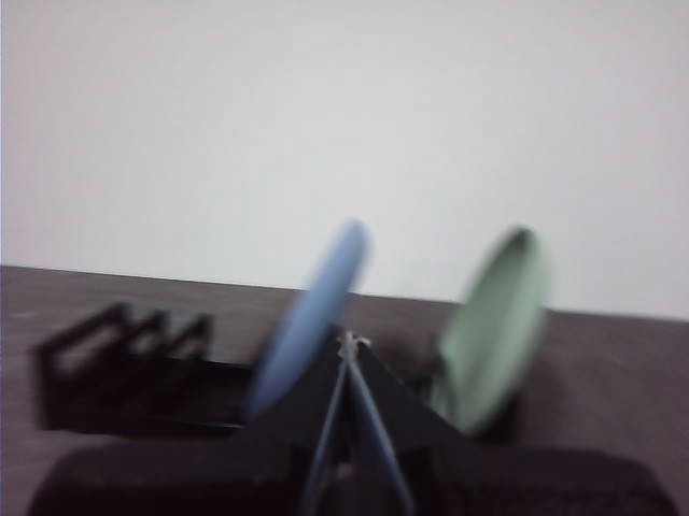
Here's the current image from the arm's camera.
### Is the distance from the camera to the surface at column 331, row 25 smaller than the distance from the camera to the surface at column 373, row 477?
Nope

### Estimate the camera's range to the surface at column 353, row 34. Answer in centimetres. Digits only.
70.0

### Farther one, the surface at column 356, row 439 or the surface at column 533, row 28?
surface at column 533, row 28

### Tell me the depth offset from the surface at column 404, row 353 to the surface at column 545, row 82. Answer in centimetres. Digits only.
9.5

### distance the surface at column 353, row 34 and the surface at column 331, row 25
Answer in centimetres. Digits only.
3.5

### Measure the straight-line distance from the surface at column 404, row 353 to the surface at column 545, row 82. Answer in centimetres. Digits only.
42.9

### Could you tell me how far apart the surface at column 373, row 477 and the surface at column 356, row 439 really are in centimetres? Digits only.
3.5

